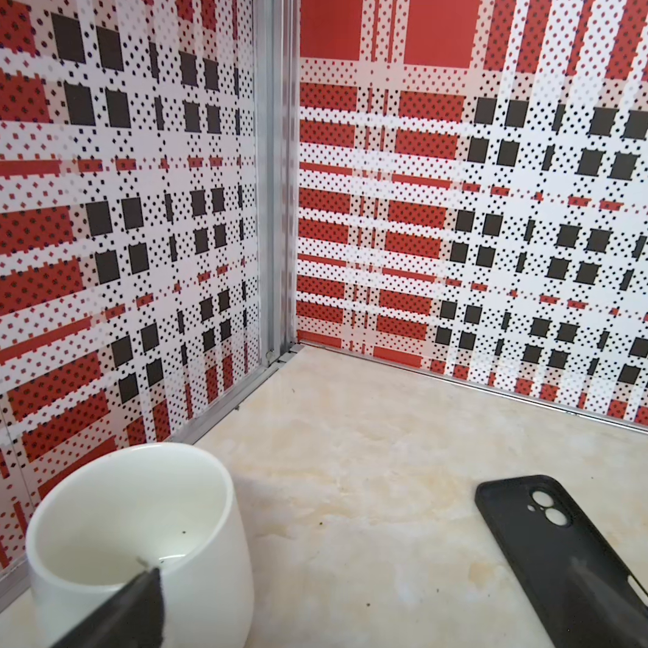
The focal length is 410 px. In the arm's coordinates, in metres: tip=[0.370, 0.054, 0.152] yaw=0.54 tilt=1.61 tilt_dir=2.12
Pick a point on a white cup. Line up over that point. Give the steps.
White cup: pixel (148, 544)
Where the gripper would land: below the picture
Error right in the picture ≈ -0.108 m
Error up in the picture ≈ 0.106 m
Picture right, in the arm's axes = (cos(yaw), sin(yaw)) = (cos(0.54), sin(0.54)) = (0.858, 0.514)
Picture up, in the arm's axes = (-sin(yaw), cos(yaw)) = (-0.514, 0.858)
Move = error right × picture right + error up × picture up = -0.108 × (0.858, 0.514) + 0.106 × (-0.514, 0.858) = (-0.147, 0.035) m
Target = tip + move = (0.370, 0.054) + (-0.147, 0.035) = (0.223, 0.089) m
Length of the move = √((-0.147)² + 0.035²) = 0.151 m
Lined up before moving (within 0.02 m)? 0.151 ≥ 0.02, so no
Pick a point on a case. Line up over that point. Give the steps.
Case: pixel (528, 525)
Where the gripper would land: below the picture
Error right in the picture ≈ 0.141 m
Error up in the picture ≈ 0.169 m
Picture right, in the arm's axes = (cos(yaw), sin(yaw)) = (cos(0.54), sin(0.54)) = (0.858, 0.514)
Picture up, in the arm's axes = (-sin(yaw), cos(yaw)) = (-0.514, 0.858)
Move = error right × picture right + error up × picture up = 0.141 × (0.858, 0.514) + 0.169 × (-0.514, 0.858) = (0.034, 0.217) m
Target = tip + move = (0.370, 0.054) + (0.034, 0.217) = (0.404, 0.271) m
Length of the move = √(0.034² + 0.217²) = 0.220 m
Lined up before moving (within 0.02 m)? 0.220 ≥ 0.02, so no
